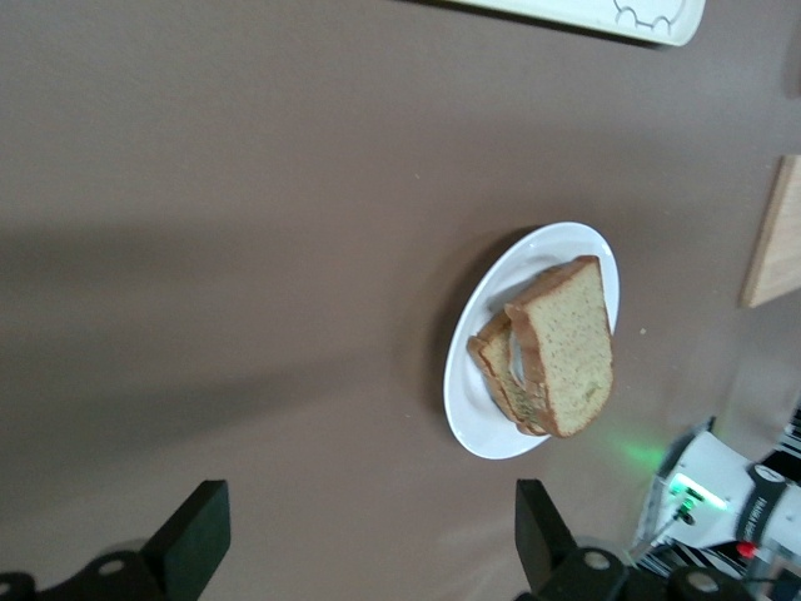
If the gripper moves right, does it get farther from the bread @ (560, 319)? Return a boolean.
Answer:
false
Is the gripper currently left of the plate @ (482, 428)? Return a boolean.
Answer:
true
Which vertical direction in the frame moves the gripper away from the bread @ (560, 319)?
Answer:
down
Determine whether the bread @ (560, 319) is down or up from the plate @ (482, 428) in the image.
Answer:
up
